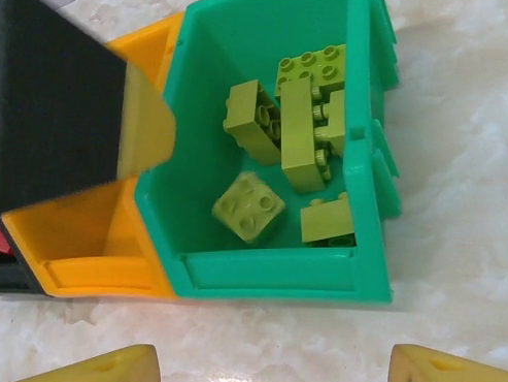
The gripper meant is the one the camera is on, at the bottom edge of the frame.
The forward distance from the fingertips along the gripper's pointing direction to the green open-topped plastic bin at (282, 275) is 3.8 inches.
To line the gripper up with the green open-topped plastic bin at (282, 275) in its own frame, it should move 0.2 inches right and 1.6 inches down.
